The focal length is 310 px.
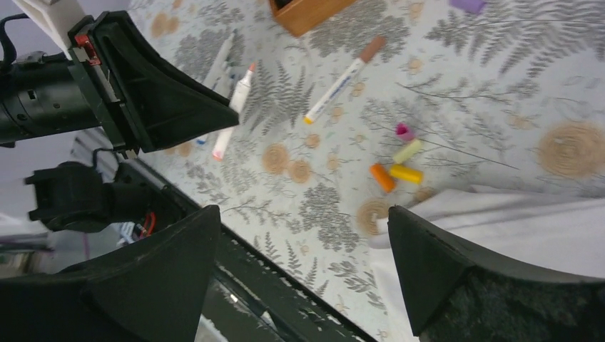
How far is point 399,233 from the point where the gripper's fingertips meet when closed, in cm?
4.6

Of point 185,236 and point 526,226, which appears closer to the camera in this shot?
point 185,236

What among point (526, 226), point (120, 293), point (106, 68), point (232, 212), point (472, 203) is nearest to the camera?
point (120, 293)

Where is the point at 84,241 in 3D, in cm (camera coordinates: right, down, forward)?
(-44.2, 13.5, 61.4)

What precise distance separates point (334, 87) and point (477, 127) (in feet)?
0.49

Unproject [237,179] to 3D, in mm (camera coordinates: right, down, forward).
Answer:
(-91, 7, 420)

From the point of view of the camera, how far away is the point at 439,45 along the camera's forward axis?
30.2 cm

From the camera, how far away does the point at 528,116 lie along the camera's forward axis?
0.26 m

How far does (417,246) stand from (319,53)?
311mm

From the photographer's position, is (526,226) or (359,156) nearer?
(526,226)

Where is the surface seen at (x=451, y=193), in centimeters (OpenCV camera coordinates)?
(12.9, 1.6, 27.2)

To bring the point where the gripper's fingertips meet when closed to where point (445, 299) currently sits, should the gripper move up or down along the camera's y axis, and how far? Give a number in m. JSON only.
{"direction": "down", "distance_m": 0.019}

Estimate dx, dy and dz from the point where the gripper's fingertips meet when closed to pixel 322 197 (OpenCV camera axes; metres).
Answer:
(0.020, 0.008, 0.204)

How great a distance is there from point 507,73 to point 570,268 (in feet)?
0.54

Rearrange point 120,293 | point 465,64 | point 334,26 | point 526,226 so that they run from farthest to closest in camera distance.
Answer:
point 334,26 > point 465,64 > point 526,226 > point 120,293

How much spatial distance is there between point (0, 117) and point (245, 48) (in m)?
0.28

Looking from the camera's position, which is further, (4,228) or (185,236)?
(4,228)

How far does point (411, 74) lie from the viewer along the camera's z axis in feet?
1.03

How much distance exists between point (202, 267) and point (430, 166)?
24.1 cm

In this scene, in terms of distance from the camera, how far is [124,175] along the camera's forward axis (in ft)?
1.77

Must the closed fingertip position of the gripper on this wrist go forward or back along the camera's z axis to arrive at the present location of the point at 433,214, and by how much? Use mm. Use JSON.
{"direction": "forward", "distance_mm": 125}

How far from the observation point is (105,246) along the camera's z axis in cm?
57.2

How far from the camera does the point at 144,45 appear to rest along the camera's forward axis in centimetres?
24.5

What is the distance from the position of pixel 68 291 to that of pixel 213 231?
0.08 m

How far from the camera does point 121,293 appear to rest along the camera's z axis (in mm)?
70

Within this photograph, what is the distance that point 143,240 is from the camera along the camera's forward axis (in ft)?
0.32

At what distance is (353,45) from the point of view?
34.8cm
